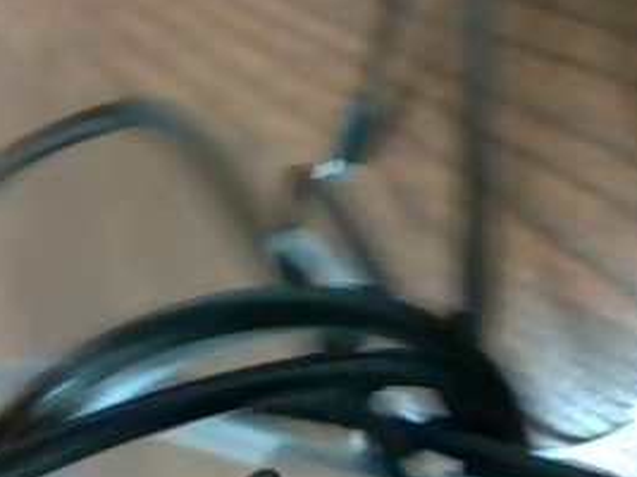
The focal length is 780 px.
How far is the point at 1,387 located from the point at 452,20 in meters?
0.33

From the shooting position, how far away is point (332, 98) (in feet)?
0.89

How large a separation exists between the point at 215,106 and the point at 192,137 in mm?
19

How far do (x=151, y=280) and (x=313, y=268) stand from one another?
0.325 ft

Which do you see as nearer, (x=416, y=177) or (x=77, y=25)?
(x=416, y=177)

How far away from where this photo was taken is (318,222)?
0.904ft

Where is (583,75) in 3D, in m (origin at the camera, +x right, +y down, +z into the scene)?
(0.072, -0.044, 0.202)

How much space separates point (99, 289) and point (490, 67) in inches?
8.93

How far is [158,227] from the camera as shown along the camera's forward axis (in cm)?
34.5

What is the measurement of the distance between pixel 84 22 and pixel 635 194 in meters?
0.28

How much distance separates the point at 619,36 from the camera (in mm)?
194

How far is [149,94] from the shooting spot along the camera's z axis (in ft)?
1.15

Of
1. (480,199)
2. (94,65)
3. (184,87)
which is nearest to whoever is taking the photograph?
(480,199)

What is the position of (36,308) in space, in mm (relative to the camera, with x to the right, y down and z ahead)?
(-137, 36, 422)

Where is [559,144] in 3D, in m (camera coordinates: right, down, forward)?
(0.067, -0.026, 0.207)

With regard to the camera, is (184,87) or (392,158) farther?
(184,87)

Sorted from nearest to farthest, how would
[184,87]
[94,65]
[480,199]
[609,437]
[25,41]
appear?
[609,437] < [480,199] < [184,87] < [94,65] < [25,41]

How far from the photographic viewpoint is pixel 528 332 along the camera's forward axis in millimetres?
213

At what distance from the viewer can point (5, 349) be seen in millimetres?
447

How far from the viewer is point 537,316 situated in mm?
211

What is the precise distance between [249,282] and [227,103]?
7.0 cm

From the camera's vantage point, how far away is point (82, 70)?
0.39m

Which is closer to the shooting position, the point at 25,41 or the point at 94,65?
the point at 94,65
